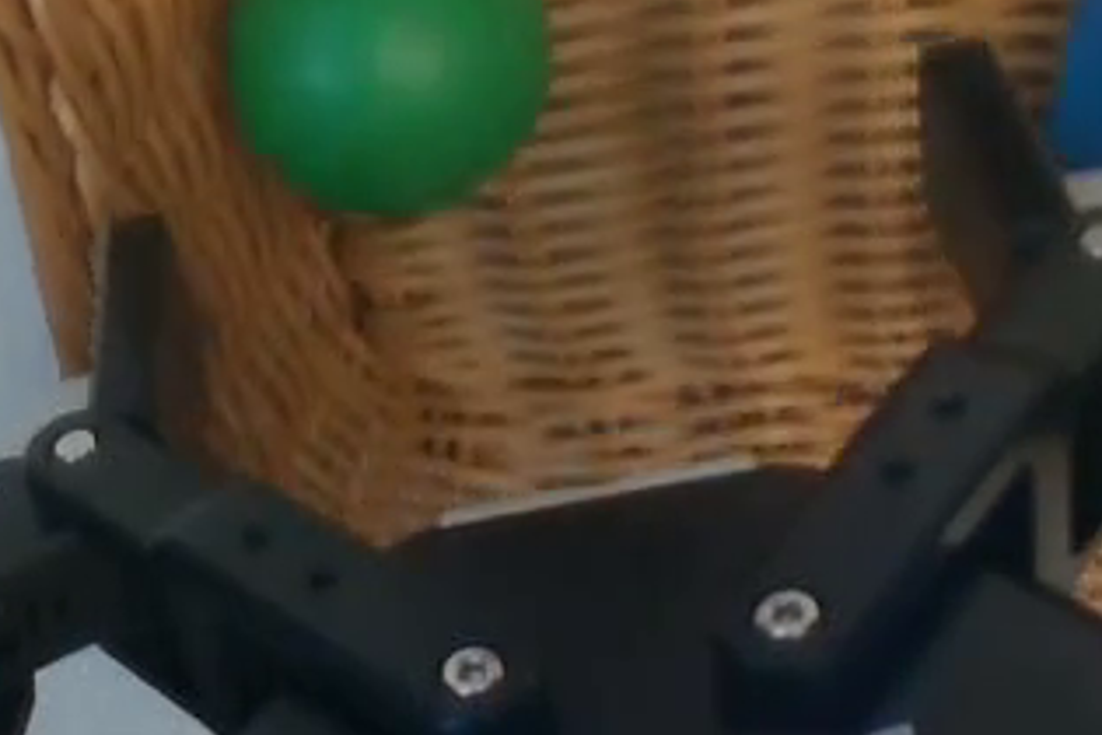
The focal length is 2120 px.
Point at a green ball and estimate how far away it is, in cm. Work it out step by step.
Position in the image: (390, 15)
Edges: (229, 52), (547, 52)
Size in the image = 547 − 229 = 318 px
Real size ≈ 4.3 cm
Distance = focal length × real size ÷ size in the image = 2120 × 4.3 ÷ 318 = 28.7 cm
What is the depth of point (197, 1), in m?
0.293
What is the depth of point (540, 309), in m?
0.342
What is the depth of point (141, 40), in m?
0.281
